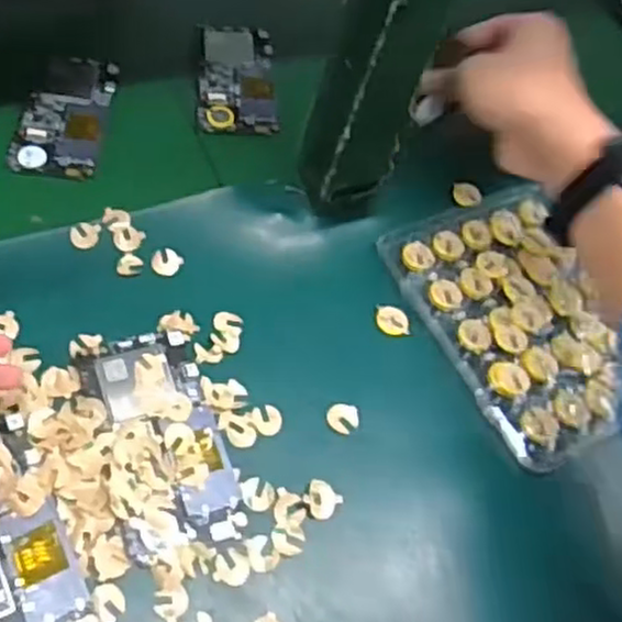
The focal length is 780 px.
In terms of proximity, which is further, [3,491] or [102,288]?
[102,288]

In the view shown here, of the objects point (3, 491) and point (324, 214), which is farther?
point (324, 214)

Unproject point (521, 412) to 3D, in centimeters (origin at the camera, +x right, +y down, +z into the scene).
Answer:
(12.2, 5.7, 49.9)

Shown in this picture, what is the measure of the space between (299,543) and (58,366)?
16.8 centimetres

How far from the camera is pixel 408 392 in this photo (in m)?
0.507

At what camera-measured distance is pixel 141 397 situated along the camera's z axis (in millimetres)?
449

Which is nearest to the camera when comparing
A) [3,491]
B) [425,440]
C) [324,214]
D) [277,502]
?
[3,491]

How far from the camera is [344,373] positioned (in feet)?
1.642

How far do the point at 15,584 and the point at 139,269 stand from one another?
20.0 cm

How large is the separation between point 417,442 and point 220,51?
13.88 inches

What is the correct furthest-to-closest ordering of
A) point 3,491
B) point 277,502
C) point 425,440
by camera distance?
point 425,440 > point 277,502 > point 3,491

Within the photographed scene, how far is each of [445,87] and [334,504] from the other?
0.285 meters

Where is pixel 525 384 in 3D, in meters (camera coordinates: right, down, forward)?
(0.126, 0.041, 0.504)

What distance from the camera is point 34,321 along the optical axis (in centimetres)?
46.4

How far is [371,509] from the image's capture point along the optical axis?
1.520ft

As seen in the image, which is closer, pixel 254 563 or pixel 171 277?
pixel 254 563

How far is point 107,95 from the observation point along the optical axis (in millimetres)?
578

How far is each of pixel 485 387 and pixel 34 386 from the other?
27.3cm

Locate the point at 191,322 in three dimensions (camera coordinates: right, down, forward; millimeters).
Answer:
(-75, 7, 488)

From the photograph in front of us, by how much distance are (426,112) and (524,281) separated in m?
0.140

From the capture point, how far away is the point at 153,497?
0.427m

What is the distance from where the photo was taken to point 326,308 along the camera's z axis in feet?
1.700

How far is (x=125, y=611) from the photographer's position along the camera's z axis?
40.2 cm
